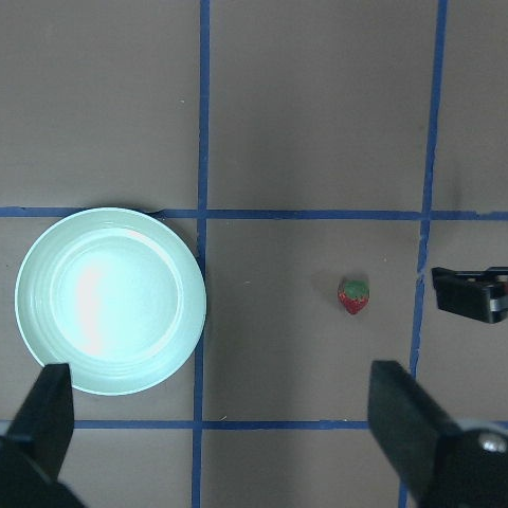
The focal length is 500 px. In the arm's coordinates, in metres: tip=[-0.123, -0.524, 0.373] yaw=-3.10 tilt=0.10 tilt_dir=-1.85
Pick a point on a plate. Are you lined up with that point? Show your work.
Plate: at (109, 298)
Spot straight below the gripper: (192, 254)
Gap right in the image ≈ -0.089 m
Gap up in the image ≈ -0.048 m
Image right, in the arm's axes = (cos(yaw), sin(yaw)) = (cos(-3.10), sin(-3.10)) = (-0.999, -0.042)
Image up, in the arm's axes = (-sin(yaw), cos(yaw)) = (0.042, -0.999)
Move = gap right · image right + gap up · image up = -0.089 · (-0.999, -0.042) + (-0.048) · (0.042, -0.999) = (0.087, 0.052) m
New position = tip + move = (-0.123, -0.524) + (0.087, 0.052) = (-0.036, -0.472) m
Distance to move = √(0.087² + 0.052²) = 0.101 m
Lined up (within 0.02 m)? 0.101 ≥ 0.02, so no
